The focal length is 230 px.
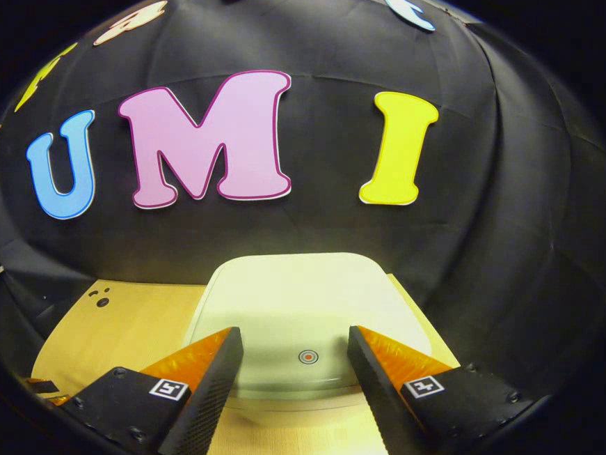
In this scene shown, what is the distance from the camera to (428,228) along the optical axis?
21.28 inches

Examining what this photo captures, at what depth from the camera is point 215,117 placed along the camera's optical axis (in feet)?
1.120

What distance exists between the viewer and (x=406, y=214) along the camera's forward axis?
0.509 meters

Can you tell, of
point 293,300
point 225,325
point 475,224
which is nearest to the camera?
point 225,325

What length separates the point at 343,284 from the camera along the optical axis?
0.220 metres

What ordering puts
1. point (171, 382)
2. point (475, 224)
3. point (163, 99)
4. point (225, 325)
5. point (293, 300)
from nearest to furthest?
1. point (171, 382)
2. point (225, 325)
3. point (293, 300)
4. point (163, 99)
5. point (475, 224)

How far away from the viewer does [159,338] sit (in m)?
0.416

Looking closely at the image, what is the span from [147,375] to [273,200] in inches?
16.50

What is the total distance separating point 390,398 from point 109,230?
66.9 cm

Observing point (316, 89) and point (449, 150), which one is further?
point (449, 150)

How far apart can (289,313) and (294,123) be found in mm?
356

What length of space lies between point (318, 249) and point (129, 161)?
0.499 metres

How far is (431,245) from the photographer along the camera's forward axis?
57.5 centimetres

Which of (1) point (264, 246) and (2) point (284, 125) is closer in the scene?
(2) point (284, 125)

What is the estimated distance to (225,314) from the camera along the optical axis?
172 mm

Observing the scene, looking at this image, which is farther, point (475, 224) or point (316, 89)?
point (475, 224)

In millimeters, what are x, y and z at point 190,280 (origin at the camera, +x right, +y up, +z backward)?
(-342, -179, -602)

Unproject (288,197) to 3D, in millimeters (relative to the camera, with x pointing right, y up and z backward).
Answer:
(-29, 70, -454)

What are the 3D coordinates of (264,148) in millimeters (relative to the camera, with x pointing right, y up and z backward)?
(-69, 167, -390)

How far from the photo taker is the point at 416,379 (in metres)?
0.068

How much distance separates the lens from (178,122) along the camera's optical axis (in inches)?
13.06

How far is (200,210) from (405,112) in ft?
1.602

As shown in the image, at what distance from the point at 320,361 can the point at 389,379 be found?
0.221 feet
